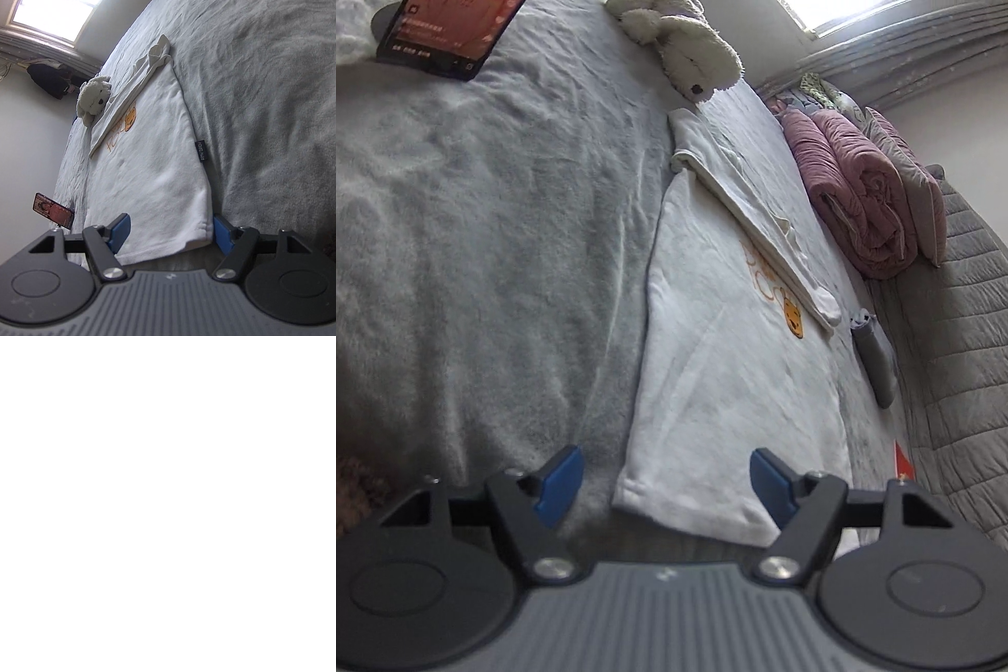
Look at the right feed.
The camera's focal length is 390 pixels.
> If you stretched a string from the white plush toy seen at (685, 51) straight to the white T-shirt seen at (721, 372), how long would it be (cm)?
Roughly 49.4 cm
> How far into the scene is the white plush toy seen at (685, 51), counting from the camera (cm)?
Roughly 46.3 cm
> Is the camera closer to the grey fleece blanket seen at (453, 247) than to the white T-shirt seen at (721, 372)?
Yes
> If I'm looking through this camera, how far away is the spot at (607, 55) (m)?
Roughly 0.354 m
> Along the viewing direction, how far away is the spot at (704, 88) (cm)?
Roughly 51.4 cm
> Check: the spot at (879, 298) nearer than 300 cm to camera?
Yes
